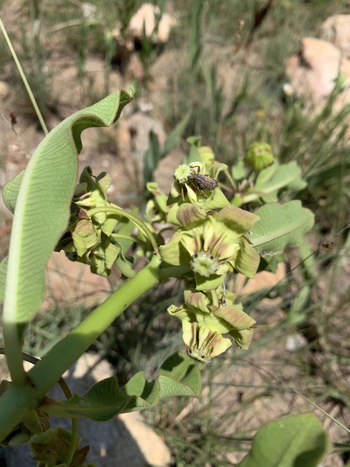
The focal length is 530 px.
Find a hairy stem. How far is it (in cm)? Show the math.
Position in the image: (132, 218)
Edges: (95, 207), (157, 244)
Span in the image = sqrt((157 - 95)^2 + (244 - 207)^2) = 72 px
Actual span: about 2.9 cm
Depth = focal length * actual span / span in the image = 530 * 2.9 / 72 = 21.3 cm
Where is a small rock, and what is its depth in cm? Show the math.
Position in the image: (150, 23)
Edges: (129, 20), (171, 26)
Span in the image = sqrt((171 - 129)^2 + (26 - 20)^2) = 42 px
Actual span: about 6.5 cm
Depth = focal length * actual span / span in the image = 530 * 6.5 / 42 = 82.0 cm
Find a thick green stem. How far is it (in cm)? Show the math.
Position in the image: (91, 328)
Edges: (0, 417), (161, 260)
Span in the image = sqrt((161 - 0)^2 + (417 - 260)^2) = 225 px
Actual span: about 8.3 cm
Depth = focal length * actual span / span in the image = 530 * 8.3 / 225 = 19.6 cm
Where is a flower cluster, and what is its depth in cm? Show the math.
Position in the image: (89, 230)
Edges: (88, 166), (91, 271)
Span in the image = sqrt((91 - 88)^2 + (271 - 166)^2) = 105 px
Actual span: about 4.6 cm
Depth = focal length * actual span / span in the image = 530 * 4.6 / 105 = 23.2 cm
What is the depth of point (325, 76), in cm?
75.0
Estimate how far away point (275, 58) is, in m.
0.82
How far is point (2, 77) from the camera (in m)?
0.72
